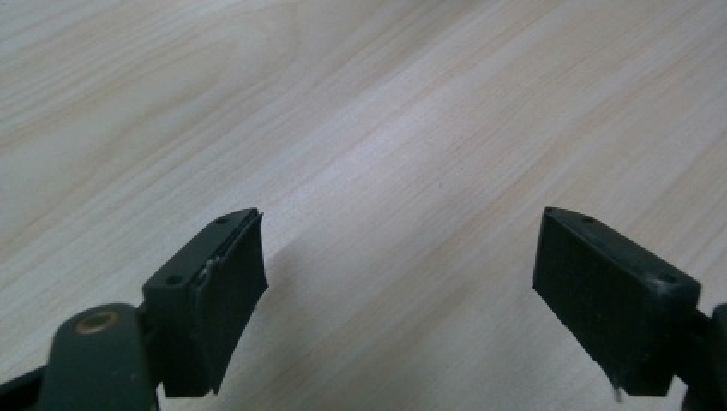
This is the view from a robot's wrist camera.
### What's the camera's distance to the surface at (177, 21)?
a: 14.1 centimetres
b: 26.3 centimetres
a

### Distance of the surface at (52, 324) from camera < 8 centimetres?
a: Yes
b: No
b

### How far away from the viewer does the surface at (503, 112) sit?
a: 7.4 centimetres
b: 14.0 centimetres
b

### Which has the lower depth value, the surface at (499, 369) or the surface at (504, 81)?
a: the surface at (499, 369)
b: the surface at (504, 81)
a

### Is the surface at (408, 303) less than 7 centimetres away from where the picture was taken?
a: Yes
b: No
b

### What's the distance from my viewpoint to the surface at (544, 161)?
a: 8.4 centimetres
b: 13.5 centimetres
b

### Please compute the straight-line distance between the surface at (504, 81) and the surface at (503, 112).
1.4 centimetres

